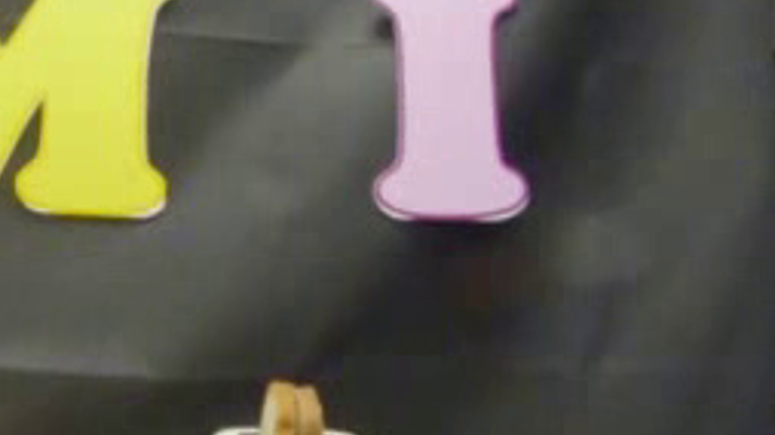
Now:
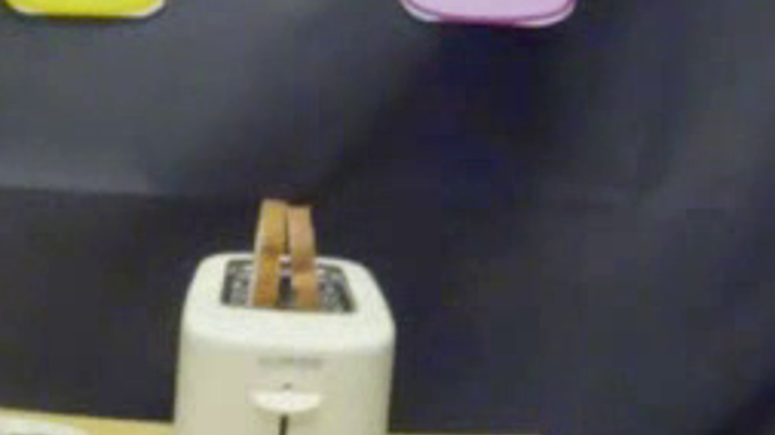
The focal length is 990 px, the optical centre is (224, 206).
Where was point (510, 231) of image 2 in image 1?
[476, 402]
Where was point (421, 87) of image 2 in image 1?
[394, 278]
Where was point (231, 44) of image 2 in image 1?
[224, 242]
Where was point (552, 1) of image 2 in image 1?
[508, 198]
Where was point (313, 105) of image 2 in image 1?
[298, 297]
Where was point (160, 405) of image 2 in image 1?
out of view
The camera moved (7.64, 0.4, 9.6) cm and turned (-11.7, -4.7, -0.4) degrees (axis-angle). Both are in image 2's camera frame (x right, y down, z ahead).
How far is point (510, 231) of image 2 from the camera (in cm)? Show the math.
Same point in image 1: (476, 402)
Lens distortion: too large to triangulate
Estimated depth ≈ 89.3 cm
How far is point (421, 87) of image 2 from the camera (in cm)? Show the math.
Same point in image 1: (394, 278)
Lens distortion: too large to triangulate
Estimated depth ≈ 87.2 cm
